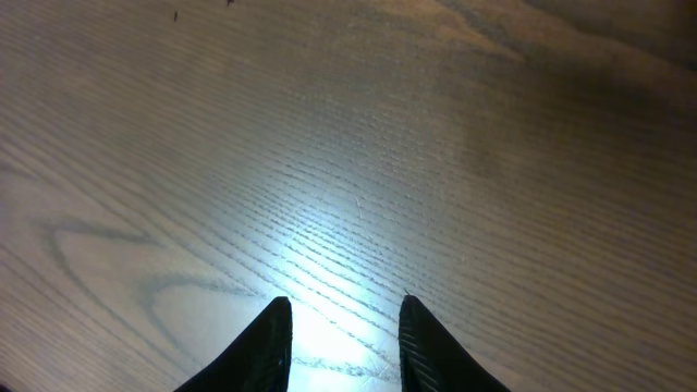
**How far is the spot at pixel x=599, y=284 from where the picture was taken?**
173mm

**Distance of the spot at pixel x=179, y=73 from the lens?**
224mm

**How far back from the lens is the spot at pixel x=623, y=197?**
165mm

